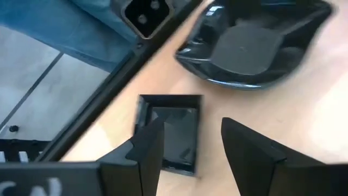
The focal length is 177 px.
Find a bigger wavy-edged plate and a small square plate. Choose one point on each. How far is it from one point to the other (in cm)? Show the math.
Bigger wavy-edged plate: pixel (255, 46), depth ≈ 14.4 cm
Small square plate: pixel (173, 131), depth ≈ 15.9 cm
Gap in the image plane ≈ 9.8 cm
Depth gap = 15.9 − 14.4 = 1.5 cm
Distance = √(gap in the image plane² + depth gap²) = √(9.8² + 1.5²) = 9.9 cm
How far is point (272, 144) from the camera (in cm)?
7.0
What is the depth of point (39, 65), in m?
1.43
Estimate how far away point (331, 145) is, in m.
0.12
